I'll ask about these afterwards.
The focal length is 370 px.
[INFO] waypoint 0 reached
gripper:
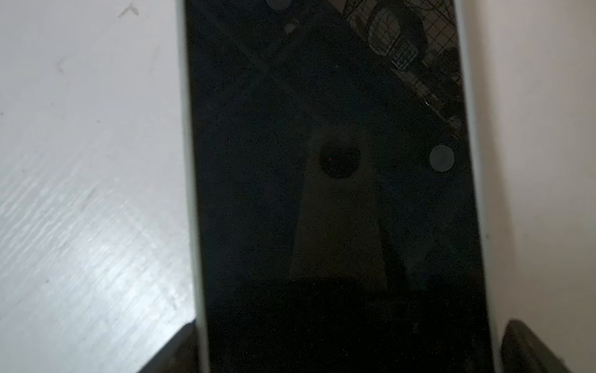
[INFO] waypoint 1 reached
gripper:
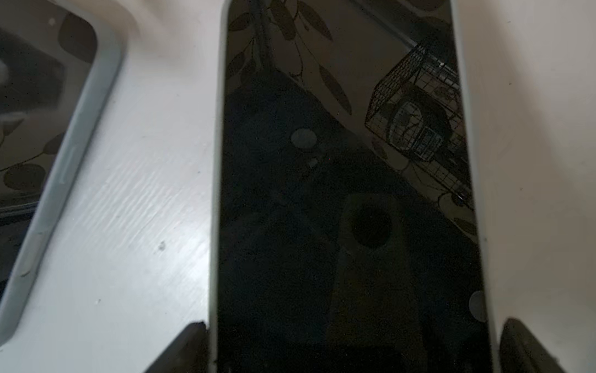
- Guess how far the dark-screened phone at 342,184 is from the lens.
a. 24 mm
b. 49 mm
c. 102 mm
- c.
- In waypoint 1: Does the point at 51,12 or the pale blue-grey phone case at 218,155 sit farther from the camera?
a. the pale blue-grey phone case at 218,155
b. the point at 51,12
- b.
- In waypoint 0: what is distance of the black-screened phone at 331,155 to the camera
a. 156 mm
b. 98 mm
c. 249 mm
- b.
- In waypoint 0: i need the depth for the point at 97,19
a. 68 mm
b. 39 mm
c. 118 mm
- c.
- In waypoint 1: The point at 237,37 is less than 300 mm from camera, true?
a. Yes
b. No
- a.
